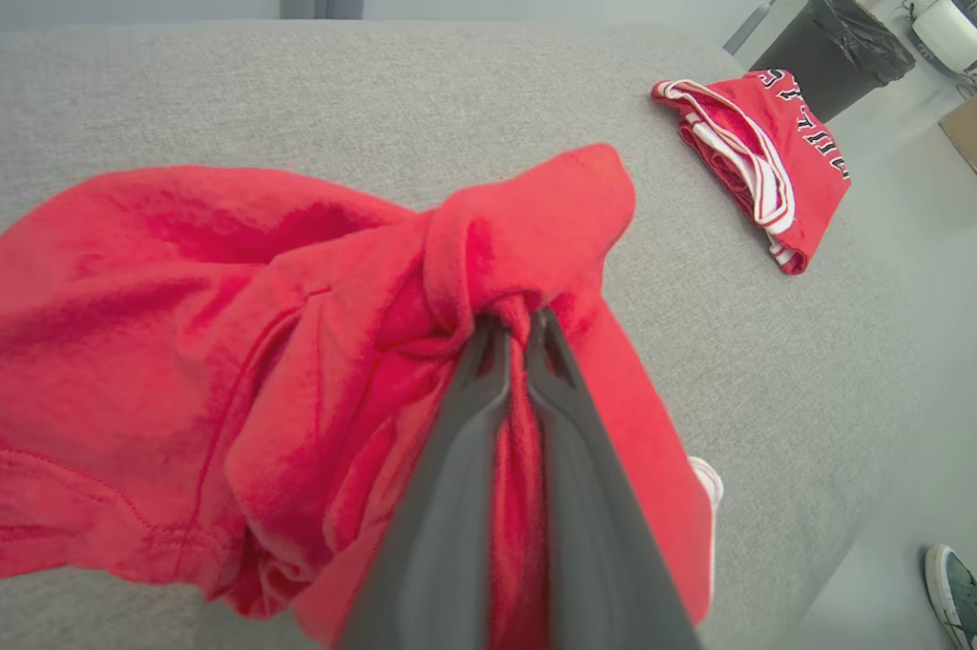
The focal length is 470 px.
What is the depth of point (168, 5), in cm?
49.1
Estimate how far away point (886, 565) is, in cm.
80.3
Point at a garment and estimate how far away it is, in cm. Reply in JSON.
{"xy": [755, 133], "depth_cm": 39.9}
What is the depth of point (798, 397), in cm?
32.3
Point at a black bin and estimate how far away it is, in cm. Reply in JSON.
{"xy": [835, 48], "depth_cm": 96.9}
